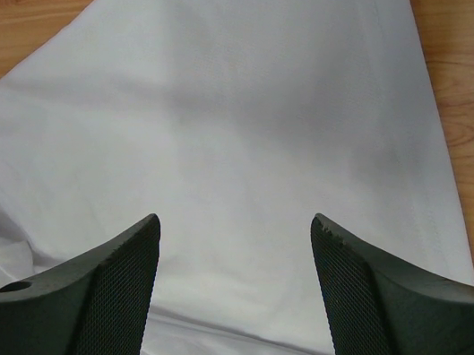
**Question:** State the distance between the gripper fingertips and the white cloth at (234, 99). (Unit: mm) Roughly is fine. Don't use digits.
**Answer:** sixty-six millimetres

